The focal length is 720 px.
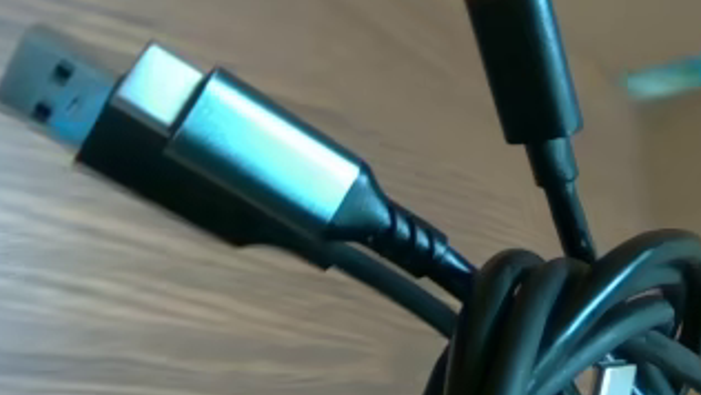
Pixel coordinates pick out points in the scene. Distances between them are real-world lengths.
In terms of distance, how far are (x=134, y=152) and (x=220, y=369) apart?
1.145 ft

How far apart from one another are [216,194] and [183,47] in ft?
1.221

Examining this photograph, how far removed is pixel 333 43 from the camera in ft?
1.813

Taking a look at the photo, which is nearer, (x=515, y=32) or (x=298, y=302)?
(x=515, y=32)

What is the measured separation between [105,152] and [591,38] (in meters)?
0.892

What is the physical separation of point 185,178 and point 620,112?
0.964 m

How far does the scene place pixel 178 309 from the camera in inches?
16.40

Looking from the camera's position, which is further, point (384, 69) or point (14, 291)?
point (384, 69)

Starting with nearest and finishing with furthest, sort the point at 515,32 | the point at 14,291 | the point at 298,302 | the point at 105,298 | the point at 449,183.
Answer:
the point at 515,32 < the point at 14,291 < the point at 105,298 < the point at 298,302 < the point at 449,183

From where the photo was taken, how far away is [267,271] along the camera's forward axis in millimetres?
467

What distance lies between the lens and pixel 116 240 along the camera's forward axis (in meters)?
0.397

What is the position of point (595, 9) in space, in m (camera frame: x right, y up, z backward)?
(0.296, 0.227, -0.840)

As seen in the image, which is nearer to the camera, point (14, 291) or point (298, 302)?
point (14, 291)

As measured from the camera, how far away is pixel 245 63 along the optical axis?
19.14 inches

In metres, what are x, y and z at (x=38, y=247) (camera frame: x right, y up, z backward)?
(-0.148, -0.024, -0.369)

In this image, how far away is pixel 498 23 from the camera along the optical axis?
120 millimetres

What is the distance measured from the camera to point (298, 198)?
0.327 ft

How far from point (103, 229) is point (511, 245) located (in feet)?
1.402

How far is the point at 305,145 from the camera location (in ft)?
0.332

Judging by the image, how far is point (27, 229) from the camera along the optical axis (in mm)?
366

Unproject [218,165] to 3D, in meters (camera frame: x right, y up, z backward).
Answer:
(-0.017, 0.004, -0.098)

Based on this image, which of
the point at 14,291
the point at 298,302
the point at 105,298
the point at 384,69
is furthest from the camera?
the point at 384,69

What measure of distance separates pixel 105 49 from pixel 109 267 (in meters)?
0.119
